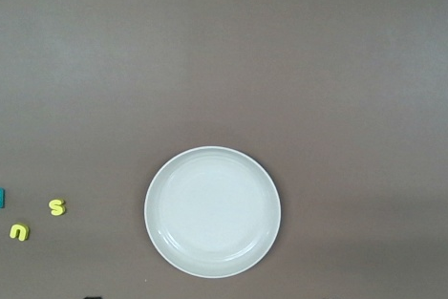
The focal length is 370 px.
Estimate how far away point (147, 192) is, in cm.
53.2
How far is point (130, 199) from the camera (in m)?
0.562
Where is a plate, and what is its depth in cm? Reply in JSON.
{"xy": [213, 201], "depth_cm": 55.3}
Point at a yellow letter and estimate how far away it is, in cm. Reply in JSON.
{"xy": [58, 209], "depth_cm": 56.0}
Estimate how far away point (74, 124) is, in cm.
54.4
